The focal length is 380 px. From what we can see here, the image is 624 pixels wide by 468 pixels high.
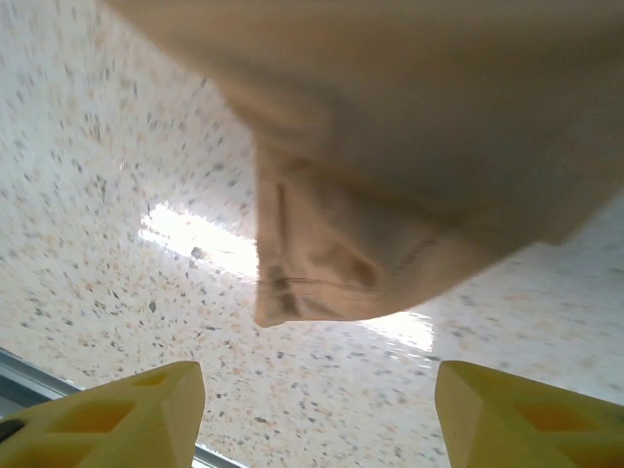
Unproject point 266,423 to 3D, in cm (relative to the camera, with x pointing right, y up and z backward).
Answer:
(-2.2, -8.7, -17.8)

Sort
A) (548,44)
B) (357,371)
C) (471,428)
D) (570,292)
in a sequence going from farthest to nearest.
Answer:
(357,371) > (570,292) > (548,44) > (471,428)

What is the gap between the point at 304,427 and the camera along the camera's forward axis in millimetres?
175

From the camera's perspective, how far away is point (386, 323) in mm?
154

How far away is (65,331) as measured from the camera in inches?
7.24

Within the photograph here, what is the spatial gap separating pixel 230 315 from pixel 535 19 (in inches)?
6.05

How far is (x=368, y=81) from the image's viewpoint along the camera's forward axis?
0.427ft

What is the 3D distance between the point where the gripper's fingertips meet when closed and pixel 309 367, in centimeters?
7.6

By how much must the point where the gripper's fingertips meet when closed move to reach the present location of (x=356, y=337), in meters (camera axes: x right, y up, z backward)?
(0.016, -0.007, -0.065)

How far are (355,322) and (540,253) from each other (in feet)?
0.241

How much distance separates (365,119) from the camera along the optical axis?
13.4 centimetres

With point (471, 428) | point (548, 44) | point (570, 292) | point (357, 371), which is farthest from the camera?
point (357, 371)

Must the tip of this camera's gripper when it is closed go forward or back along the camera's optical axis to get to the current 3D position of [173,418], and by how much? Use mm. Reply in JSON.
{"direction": "back", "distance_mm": 18}

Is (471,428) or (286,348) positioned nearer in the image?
(471,428)

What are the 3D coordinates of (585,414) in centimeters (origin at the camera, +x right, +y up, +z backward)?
(4.6, -3.0, -6.4)

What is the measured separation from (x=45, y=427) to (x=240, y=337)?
10.8 centimetres

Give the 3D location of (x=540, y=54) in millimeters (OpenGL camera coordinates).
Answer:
(72, 58, -119)

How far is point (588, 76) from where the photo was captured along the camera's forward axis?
119mm

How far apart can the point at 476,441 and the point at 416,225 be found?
82 mm

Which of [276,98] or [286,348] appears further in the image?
[286,348]

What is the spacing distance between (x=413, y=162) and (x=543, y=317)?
0.252 ft

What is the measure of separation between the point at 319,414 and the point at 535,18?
171mm

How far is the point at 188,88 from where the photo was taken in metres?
0.141

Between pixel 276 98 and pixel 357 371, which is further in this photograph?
pixel 357 371

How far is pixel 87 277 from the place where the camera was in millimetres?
173

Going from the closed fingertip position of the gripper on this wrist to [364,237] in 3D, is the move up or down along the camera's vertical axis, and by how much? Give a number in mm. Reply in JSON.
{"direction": "up", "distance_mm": 35}

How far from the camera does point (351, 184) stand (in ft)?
0.461
